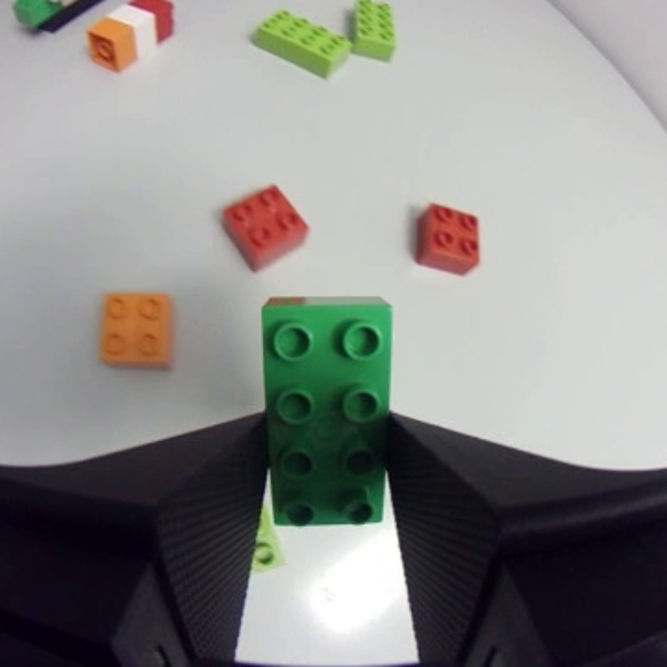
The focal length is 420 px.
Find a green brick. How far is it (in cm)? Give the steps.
Position in the image: (327, 401)
Opposite edges: (265, 411), (388, 411)
Span in the image = 388 − 265 = 123 px
Physical span ≈ 3.0 cm
Depth = focal length × physical span / span in the image = 420 × 3.0 / 123 = 10.2 cm
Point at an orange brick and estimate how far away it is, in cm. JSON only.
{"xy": [136, 328], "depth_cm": 17.0}
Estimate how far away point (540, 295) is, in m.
0.251
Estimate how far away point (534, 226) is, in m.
0.269
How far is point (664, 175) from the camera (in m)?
0.362
